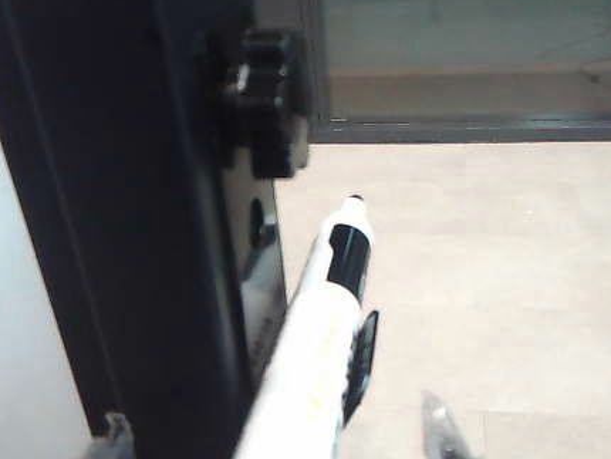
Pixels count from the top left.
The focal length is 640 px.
Is the spot at pixel (x=172, y=67) further away from the camera than the white pen at (x=309, y=374)?
Answer: no
How far does the camera sit from the spot at pixel (x=399, y=424)? Don't use digits.
Answer: four feet
Determine whether the spot at pixel (x=371, y=44) is located at a distance greater than 10 feet from the camera.
Answer: no
Give me the depth of the spot at pixel (x=507, y=387). Don't use digits.
Answer: four feet
Okay, the spot at pixel (x=547, y=229) versus the spot at pixel (x=80, y=43): which one's closer to the camera?
Answer: the spot at pixel (x=80, y=43)
In the actual world, the spot at pixel (x=536, y=117) is how far from the white pen at (x=309, y=374)? Don't use digits.
Answer: seven feet
